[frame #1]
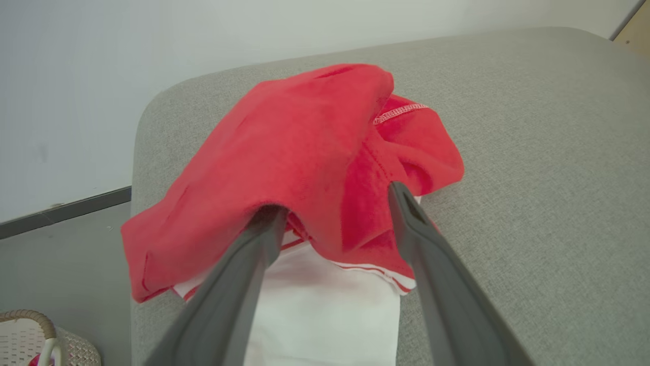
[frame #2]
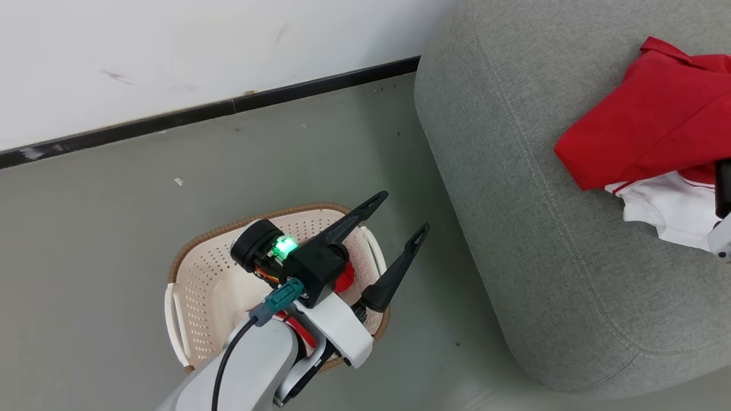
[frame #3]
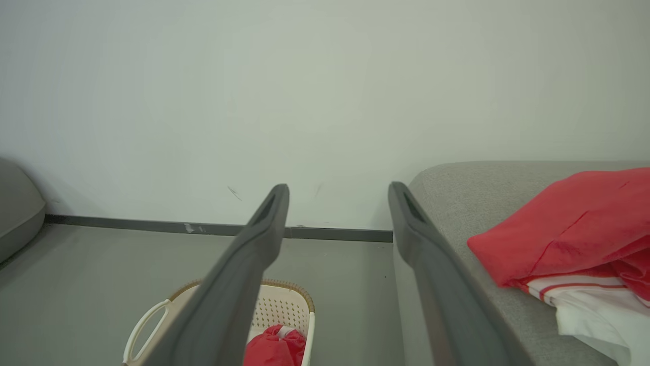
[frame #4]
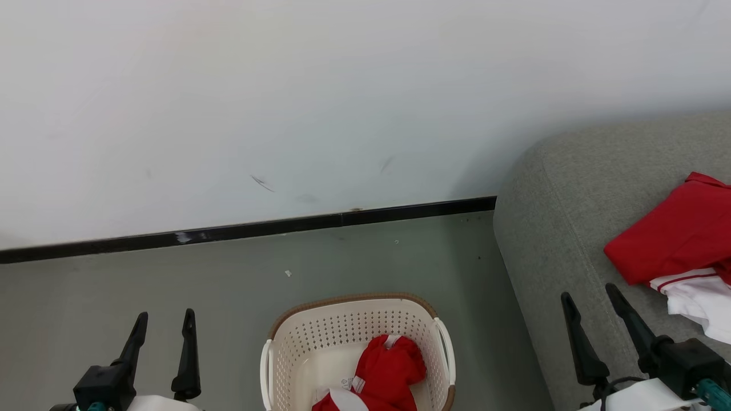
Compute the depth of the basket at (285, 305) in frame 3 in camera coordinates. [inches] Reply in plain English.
I'd estimate 19.5 inches.
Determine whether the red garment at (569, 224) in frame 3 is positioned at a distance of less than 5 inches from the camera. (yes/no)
no
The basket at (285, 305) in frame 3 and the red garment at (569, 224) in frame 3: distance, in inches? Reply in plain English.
Somewhere around 18.1 inches.
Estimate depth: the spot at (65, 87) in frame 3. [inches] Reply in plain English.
24.1 inches or so.
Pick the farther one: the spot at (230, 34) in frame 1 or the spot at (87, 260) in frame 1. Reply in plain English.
The spot at (87, 260) in frame 1 is further.
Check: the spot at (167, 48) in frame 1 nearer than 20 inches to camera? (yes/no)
yes
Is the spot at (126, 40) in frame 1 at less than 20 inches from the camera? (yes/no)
yes
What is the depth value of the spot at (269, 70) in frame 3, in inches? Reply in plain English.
Maybe 20.6 inches.
